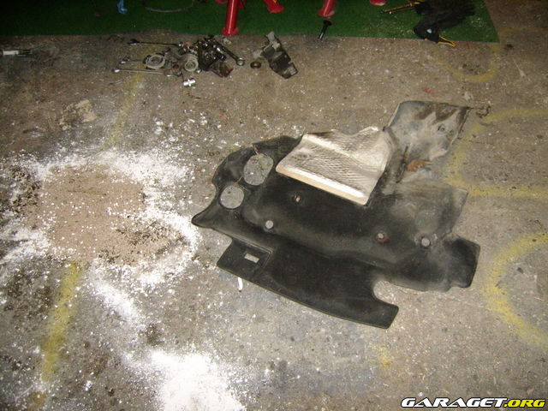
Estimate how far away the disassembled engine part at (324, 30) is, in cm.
215.8
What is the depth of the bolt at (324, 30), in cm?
215.8
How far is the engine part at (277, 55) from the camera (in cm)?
204.1
